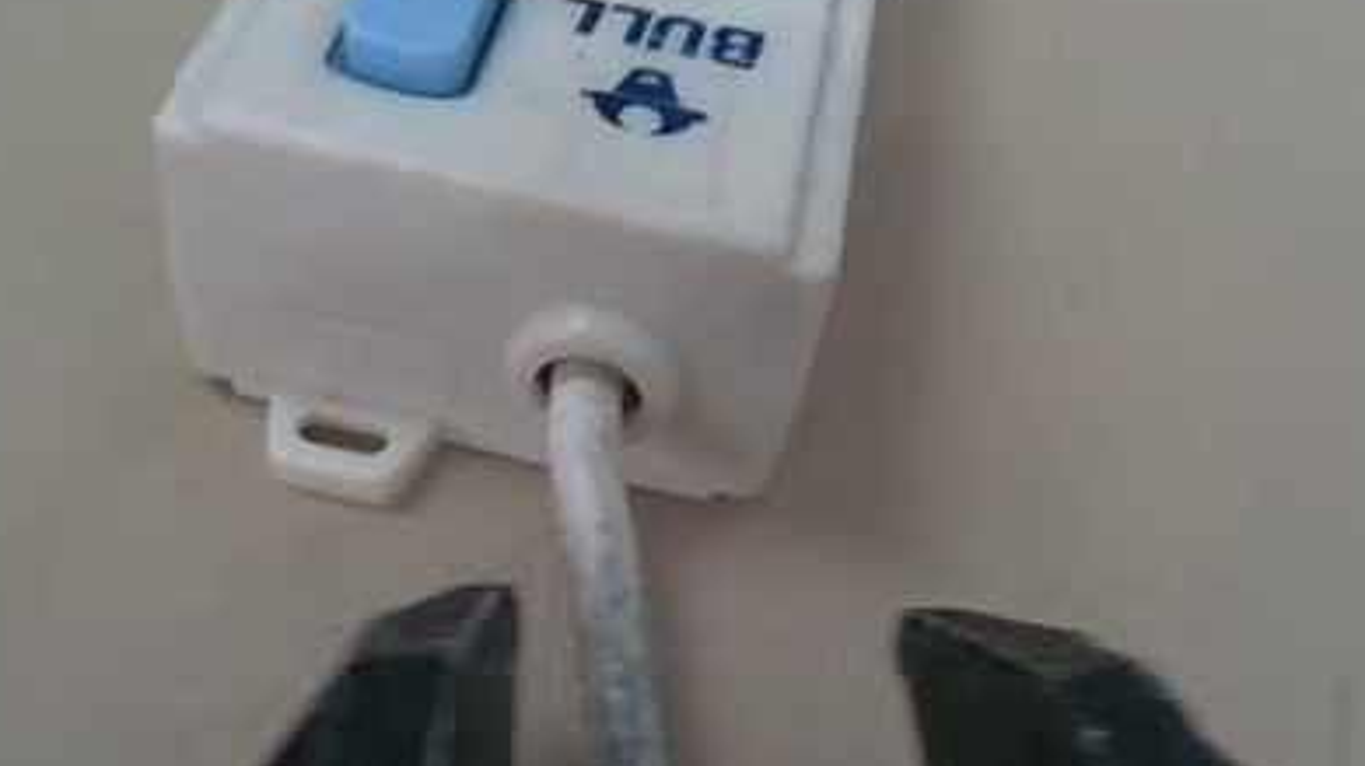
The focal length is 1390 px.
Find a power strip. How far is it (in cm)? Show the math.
Position in the image: (509, 120)
Endpoints: (211, 25), (856, 114)
Size in pixels = sqrt((856 - 211)**2 + (114 - 25)**2) = 651 px
Physical size ~ 5.8 cm
Depth = focal length * physical size / size in pixels = 1390 * 5.8 / 651 = 12.4 cm
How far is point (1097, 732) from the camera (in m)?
0.07
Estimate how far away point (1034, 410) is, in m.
0.16
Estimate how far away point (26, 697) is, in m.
0.12
